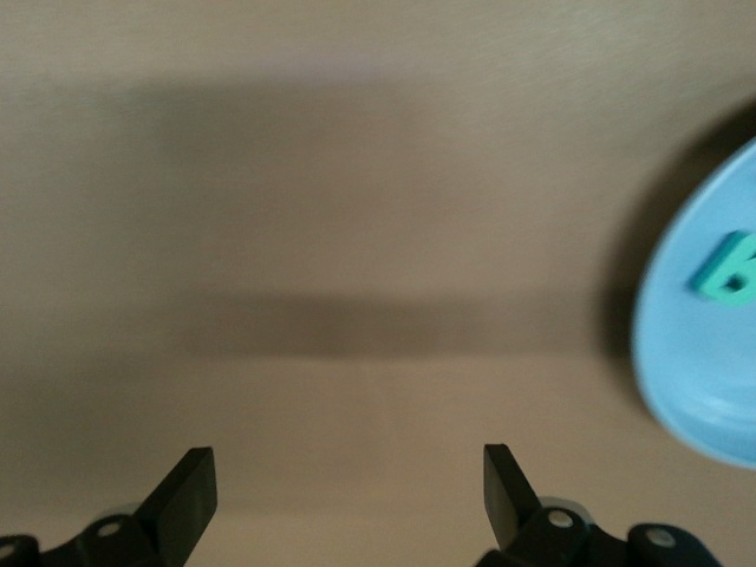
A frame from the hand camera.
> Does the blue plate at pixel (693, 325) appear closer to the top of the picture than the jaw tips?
yes
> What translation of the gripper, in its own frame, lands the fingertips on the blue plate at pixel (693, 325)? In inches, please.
6.6 to the right, 1.3 up, 2.6 forward
